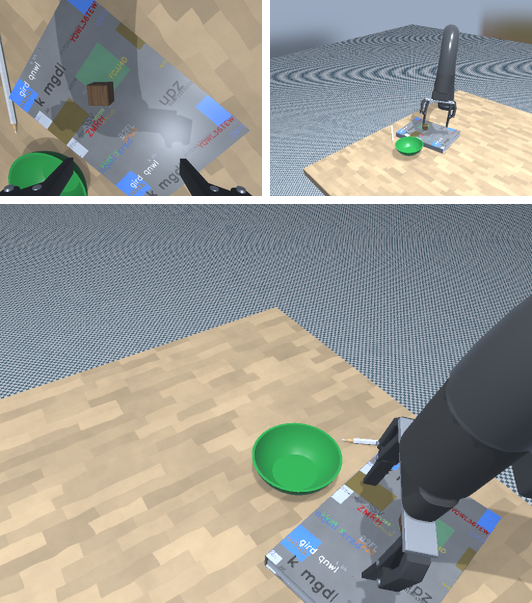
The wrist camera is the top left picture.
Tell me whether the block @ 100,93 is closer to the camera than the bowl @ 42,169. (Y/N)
Y
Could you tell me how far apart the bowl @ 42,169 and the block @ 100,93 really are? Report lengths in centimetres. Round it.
Roughly 16 centimetres.
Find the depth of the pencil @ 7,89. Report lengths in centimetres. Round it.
The pencil @ 7,89 sits about 22 centimetres away.
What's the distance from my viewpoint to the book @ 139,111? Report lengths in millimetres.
That's 177 millimetres.
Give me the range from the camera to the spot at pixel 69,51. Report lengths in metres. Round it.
0.18 metres.
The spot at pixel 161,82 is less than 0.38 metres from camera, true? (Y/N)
Y
